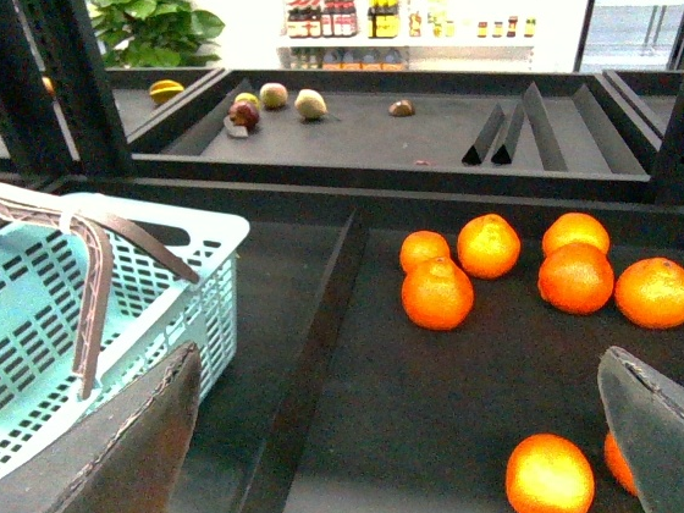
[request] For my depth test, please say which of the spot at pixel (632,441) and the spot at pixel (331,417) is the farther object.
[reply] spot at pixel (331,417)
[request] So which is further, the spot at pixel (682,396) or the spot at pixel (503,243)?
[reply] spot at pixel (503,243)
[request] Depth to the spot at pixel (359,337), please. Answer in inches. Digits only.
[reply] 26.6
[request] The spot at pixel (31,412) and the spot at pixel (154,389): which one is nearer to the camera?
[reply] spot at pixel (154,389)
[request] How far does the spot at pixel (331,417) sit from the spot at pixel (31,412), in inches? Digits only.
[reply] 14.2
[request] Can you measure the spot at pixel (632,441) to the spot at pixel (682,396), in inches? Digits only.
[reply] 0.5
